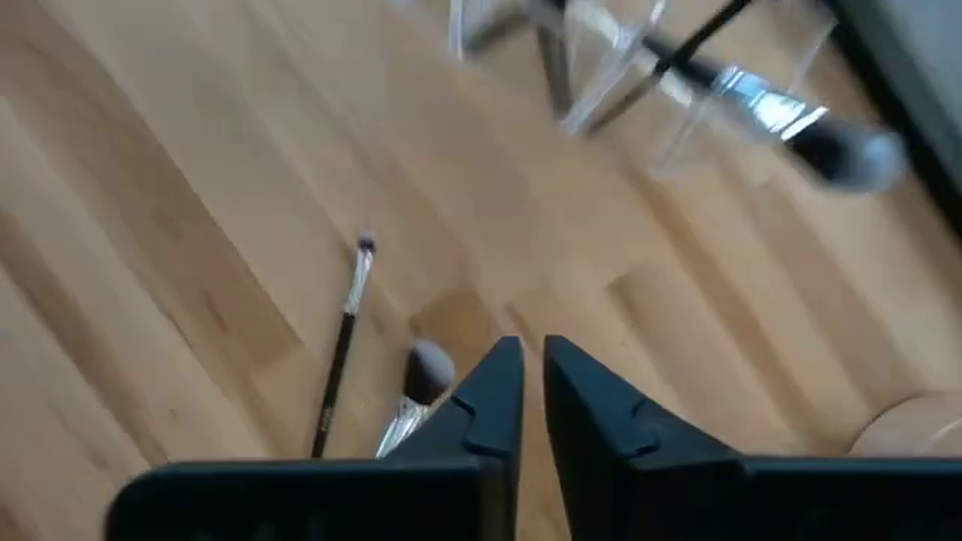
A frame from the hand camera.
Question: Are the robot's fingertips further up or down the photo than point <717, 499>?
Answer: Up.

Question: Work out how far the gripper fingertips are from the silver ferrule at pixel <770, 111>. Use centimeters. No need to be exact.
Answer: 11

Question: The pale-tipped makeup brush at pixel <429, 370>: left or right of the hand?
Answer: left

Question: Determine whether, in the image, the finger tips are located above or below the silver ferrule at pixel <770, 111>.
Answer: Below.

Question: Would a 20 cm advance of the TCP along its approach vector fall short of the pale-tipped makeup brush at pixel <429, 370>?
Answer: No.

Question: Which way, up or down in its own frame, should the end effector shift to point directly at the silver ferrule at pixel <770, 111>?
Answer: up

